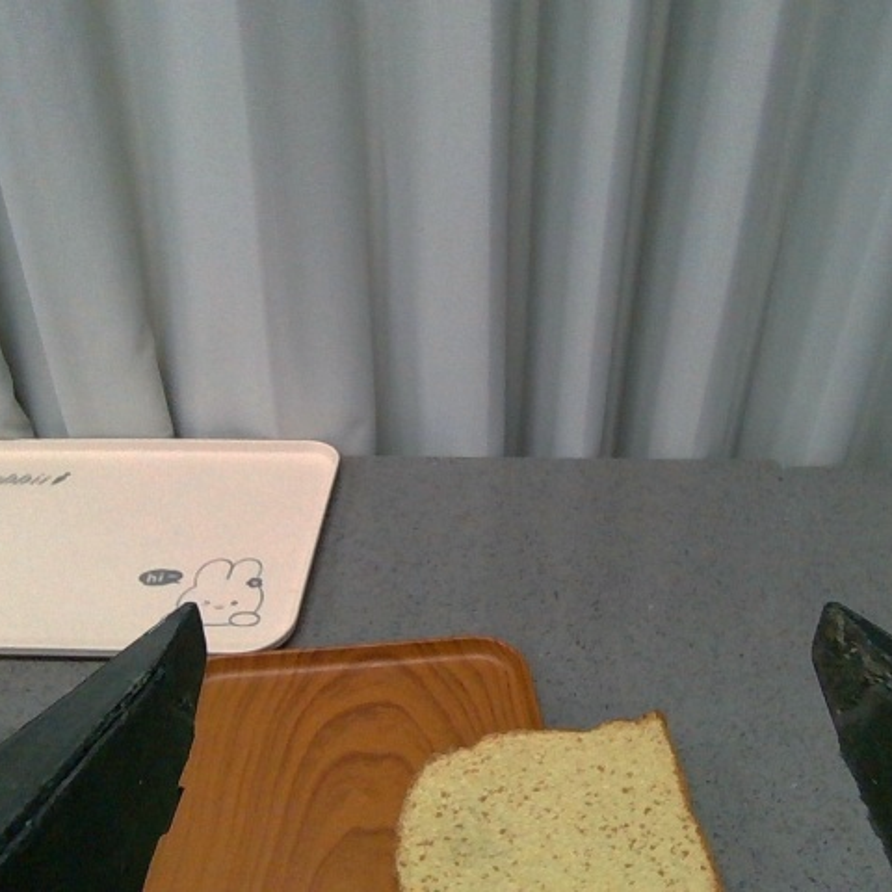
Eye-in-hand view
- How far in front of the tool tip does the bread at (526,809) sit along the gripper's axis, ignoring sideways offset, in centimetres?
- 14.6 centimetres
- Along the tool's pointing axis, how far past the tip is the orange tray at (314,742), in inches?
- 8.2 inches
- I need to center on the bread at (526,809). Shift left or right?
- Right
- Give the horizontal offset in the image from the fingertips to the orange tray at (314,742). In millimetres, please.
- 77 millimetres to the left
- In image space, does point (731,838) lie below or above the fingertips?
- Below
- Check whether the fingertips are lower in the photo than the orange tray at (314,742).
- No
